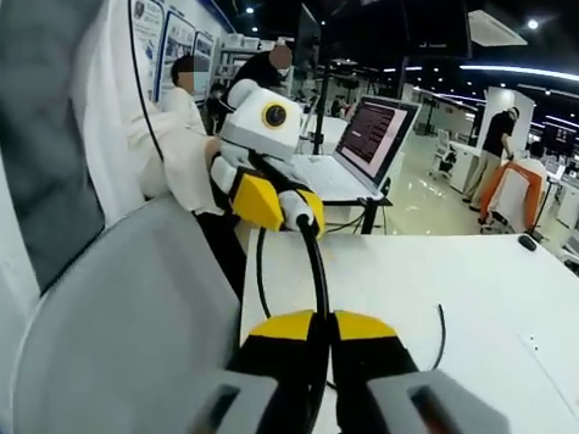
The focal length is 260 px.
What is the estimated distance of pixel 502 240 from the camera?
748 mm

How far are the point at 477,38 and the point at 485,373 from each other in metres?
3.857

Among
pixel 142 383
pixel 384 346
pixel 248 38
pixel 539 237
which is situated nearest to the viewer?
pixel 384 346

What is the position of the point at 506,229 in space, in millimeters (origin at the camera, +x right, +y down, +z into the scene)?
(2395, 198, 2124)

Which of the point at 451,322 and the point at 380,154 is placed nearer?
the point at 451,322

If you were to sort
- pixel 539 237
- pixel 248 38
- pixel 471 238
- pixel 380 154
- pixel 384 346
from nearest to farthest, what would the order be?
pixel 384 346
pixel 380 154
pixel 471 238
pixel 539 237
pixel 248 38

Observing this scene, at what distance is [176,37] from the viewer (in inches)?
84.40

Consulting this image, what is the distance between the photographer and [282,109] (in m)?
0.242

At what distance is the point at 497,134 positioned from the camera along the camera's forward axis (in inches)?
97.66

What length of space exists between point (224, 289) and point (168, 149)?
0.251m

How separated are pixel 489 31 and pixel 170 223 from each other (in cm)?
362.5

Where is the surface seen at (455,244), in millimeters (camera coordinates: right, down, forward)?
(534, 100, 712)

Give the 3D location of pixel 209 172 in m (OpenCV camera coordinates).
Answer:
(-0.092, -0.049, 0.280)

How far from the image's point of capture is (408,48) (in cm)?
44.4

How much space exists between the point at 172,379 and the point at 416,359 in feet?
1.228

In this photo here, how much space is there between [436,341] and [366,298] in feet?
0.573

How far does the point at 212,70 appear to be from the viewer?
3.717 meters

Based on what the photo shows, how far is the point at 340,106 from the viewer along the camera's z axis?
4.414 meters

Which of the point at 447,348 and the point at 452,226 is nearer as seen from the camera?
the point at 447,348

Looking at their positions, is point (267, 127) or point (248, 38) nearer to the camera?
point (267, 127)

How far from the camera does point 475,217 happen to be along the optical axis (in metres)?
2.840

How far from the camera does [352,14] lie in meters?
0.563

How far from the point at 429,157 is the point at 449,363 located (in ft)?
17.526
